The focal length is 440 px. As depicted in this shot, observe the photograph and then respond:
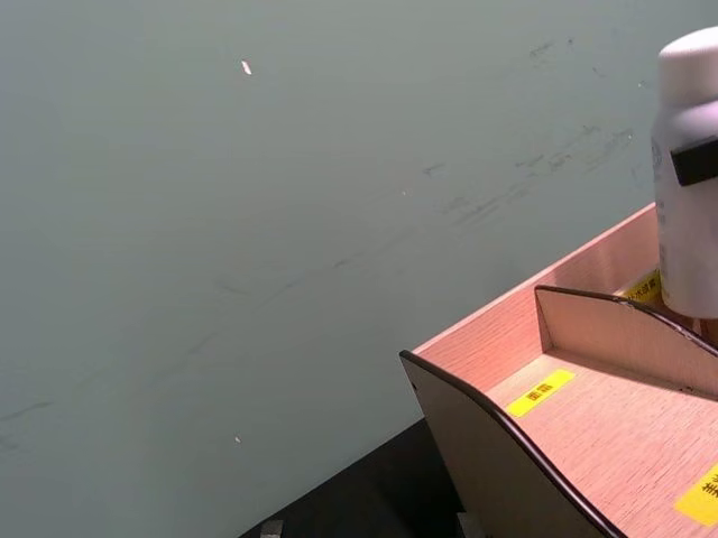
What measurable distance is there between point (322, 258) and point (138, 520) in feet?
0.904

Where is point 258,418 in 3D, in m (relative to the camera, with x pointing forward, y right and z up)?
(0.394, -0.091, -0.140)

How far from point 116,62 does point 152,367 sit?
0.765ft

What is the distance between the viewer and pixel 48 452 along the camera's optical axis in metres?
0.344

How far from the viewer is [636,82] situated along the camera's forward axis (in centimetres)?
45.8

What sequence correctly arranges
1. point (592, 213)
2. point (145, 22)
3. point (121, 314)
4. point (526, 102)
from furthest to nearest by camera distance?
1. point (592, 213)
2. point (526, 102)
3. point (121, 314)
4. point (145, 22)

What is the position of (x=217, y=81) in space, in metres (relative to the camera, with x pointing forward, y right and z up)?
(0.336, -0.110, 0.139)

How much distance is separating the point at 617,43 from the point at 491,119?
0.165 meters

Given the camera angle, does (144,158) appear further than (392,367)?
No

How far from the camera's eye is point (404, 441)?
0.410 meters

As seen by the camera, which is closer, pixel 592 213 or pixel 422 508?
pixel 422 508

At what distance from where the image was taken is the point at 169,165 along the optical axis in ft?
1.103

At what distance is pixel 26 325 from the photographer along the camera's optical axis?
32.5 cm

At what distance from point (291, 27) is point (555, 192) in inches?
11.70

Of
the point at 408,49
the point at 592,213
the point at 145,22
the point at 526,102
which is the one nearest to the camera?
the point at 145,22

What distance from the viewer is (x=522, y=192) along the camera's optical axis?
0.437 m

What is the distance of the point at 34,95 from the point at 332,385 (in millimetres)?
322

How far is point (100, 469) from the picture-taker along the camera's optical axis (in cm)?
35.9

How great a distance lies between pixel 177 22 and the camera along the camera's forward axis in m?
0.321

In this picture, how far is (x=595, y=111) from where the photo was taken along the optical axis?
448 mm

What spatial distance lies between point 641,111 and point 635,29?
3.20 inches

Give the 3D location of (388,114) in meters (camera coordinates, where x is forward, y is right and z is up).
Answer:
(0.382, 0.024, 0.128)
